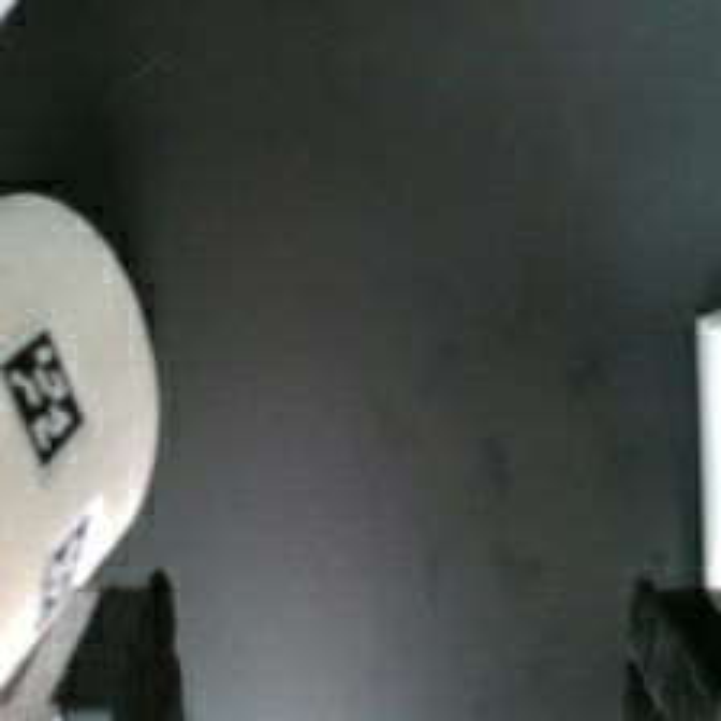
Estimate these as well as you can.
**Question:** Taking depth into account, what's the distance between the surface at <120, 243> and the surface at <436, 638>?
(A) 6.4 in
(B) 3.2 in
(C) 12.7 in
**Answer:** A

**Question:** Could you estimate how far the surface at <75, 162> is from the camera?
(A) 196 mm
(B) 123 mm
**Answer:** A

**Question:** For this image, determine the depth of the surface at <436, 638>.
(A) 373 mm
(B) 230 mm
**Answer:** B

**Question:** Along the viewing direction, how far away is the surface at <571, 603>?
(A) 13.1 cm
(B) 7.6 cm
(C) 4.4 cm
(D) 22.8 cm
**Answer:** D

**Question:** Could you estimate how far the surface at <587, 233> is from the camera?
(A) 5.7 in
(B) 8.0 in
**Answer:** B

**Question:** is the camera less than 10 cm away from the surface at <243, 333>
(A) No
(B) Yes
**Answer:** A

